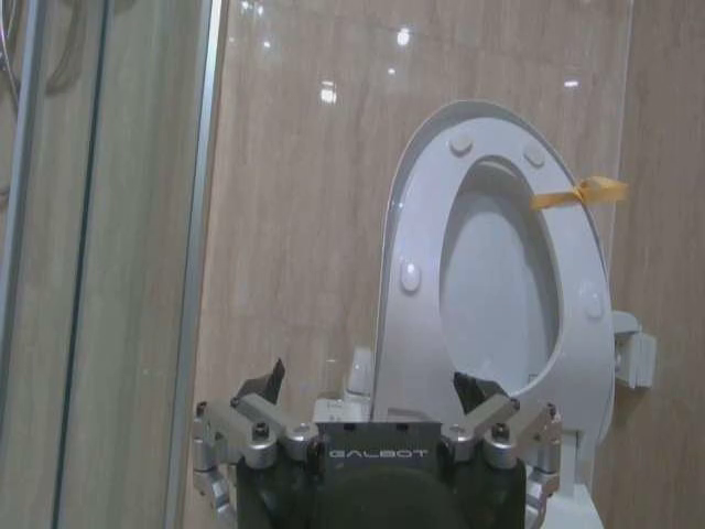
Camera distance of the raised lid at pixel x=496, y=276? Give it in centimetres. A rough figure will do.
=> 63 cm
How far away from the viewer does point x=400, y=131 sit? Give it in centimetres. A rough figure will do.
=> 90 cm
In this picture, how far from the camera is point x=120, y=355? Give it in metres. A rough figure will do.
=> 0.66 m
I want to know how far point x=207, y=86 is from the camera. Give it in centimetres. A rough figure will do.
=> 82 cm
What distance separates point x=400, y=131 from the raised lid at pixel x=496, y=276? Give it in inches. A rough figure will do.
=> 16 in
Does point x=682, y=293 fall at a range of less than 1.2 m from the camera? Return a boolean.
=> true
